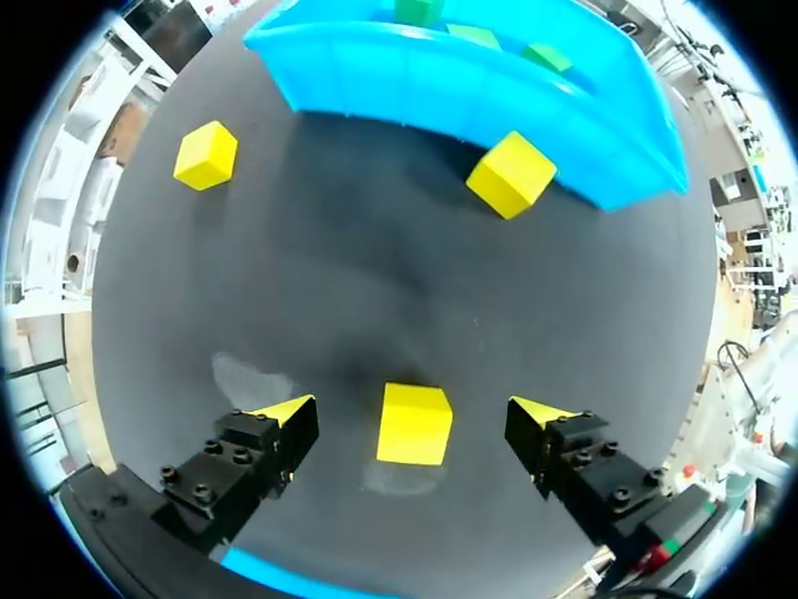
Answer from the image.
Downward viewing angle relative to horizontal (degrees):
89 deg
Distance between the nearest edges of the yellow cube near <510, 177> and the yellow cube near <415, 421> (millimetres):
93 millimeters
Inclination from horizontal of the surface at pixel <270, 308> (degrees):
0 deg
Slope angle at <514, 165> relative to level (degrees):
2 deg
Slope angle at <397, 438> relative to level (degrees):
2 deg
